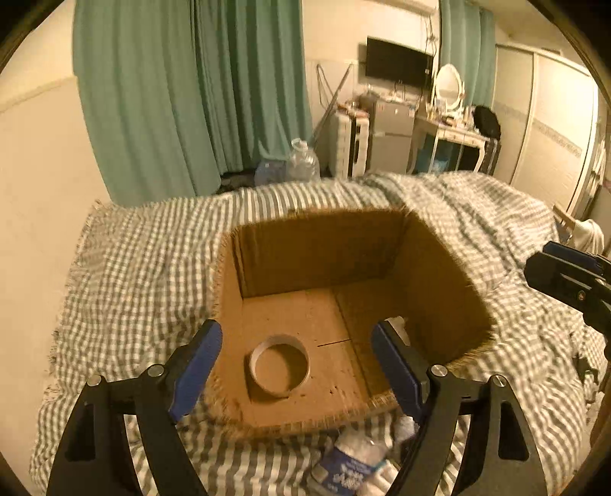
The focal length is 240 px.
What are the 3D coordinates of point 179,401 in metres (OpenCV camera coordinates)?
(-0.041, 0.049, 0.064)

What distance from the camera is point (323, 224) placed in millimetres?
310

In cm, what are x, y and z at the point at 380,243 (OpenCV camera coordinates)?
(12.9, -2.8, 34.6)

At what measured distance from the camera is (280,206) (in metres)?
0.533

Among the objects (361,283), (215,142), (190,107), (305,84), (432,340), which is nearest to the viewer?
(432,340)

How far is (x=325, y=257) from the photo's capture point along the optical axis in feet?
1.144

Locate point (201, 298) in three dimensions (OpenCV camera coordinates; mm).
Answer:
(-164, 63, 381)

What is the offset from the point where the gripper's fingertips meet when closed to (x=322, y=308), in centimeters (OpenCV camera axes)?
(4.1, 3.9, 23.7)

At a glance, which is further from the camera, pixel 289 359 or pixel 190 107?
pixel 190 107

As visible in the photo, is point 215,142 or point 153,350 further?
point 215,142

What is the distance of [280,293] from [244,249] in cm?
11.1

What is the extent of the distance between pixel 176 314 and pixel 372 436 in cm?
36.0

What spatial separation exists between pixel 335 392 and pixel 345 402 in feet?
0.065

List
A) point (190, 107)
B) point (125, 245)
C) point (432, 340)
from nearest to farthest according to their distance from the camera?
1. point (432, 340)
2. point (125, 245)
3. point (190, 107)

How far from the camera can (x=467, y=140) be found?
161.2 cm

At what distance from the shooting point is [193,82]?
137.0cm

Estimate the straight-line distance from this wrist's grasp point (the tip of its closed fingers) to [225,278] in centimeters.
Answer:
13.8

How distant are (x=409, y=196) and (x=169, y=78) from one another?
1.519 m

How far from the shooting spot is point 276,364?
306mm

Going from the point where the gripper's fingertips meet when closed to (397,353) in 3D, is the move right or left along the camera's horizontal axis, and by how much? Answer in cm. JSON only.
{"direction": "right", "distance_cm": 4.2}

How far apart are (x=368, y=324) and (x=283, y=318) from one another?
13.3 centimetres

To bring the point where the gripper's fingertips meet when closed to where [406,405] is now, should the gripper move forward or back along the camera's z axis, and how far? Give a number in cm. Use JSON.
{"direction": "back", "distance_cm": 6.1}

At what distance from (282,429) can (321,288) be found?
0.273 metres

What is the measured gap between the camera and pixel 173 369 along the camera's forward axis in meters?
0.073

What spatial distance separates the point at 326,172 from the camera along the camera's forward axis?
2.108m

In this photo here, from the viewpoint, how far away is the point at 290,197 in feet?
1.840

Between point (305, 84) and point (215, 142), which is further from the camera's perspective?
point (215, 142)
